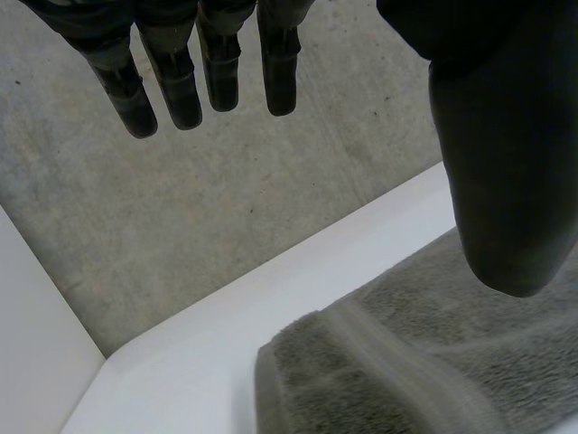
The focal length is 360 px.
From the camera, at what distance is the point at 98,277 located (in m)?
0.629

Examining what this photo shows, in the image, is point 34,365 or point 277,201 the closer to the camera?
point 34,365

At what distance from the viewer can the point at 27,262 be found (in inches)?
22.31

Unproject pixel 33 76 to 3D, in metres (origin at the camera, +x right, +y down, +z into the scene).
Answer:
(-0.423, -0.237, 0.580)

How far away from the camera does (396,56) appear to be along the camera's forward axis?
2.318 ft

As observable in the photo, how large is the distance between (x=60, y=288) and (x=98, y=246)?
0.098 m

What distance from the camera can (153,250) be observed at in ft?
2.111

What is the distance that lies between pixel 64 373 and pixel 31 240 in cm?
24.1

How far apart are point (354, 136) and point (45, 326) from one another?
0.615m

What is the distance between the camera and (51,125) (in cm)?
59.2

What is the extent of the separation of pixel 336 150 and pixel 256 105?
0.580 feet

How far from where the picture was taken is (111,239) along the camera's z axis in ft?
2.060

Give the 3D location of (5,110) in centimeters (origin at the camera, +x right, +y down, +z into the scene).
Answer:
(-46.6, -17.9, 57.7)

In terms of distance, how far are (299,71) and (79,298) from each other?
1.890 ft

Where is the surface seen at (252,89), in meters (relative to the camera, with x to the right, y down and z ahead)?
(-0.069, -0.242, 0.654)

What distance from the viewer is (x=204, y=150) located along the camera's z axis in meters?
0.647

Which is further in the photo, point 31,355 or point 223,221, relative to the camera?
point 223,221

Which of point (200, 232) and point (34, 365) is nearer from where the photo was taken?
point (34, 365)

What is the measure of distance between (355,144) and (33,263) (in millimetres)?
609

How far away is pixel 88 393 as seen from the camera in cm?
51.1

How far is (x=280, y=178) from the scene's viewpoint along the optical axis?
26.75 inches
